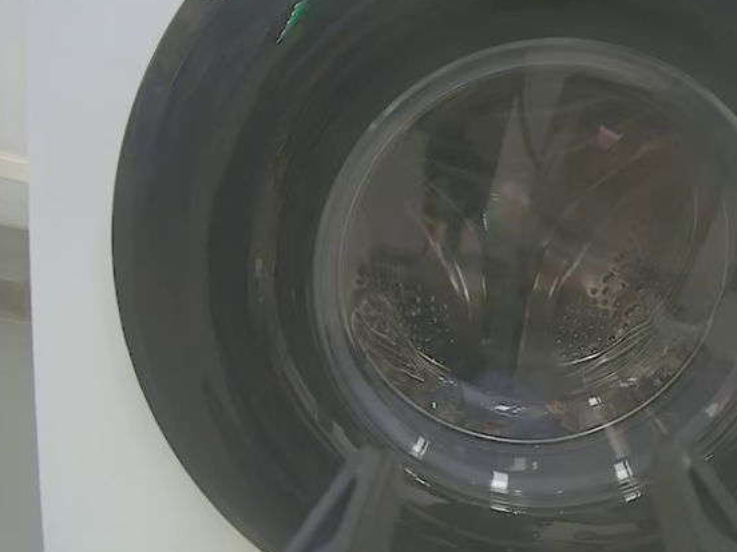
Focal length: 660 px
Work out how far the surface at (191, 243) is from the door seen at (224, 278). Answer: Straight-line distance, the surface at (191, 243) to the door seen at (224, 278): 2.5 centimetres.
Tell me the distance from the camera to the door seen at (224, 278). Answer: From the lens, the door seen at (224, 278) is about 37.3 centimetres away.
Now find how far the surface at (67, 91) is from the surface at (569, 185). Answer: The distance of the surface at (569, 185) from the surface at (67, 91) is about 26.2 centimetres.
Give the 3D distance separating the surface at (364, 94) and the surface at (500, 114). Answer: The 3D distance between the surface at (364, 94) and the surface at (500, 114) comes to 7.4 centimetres.
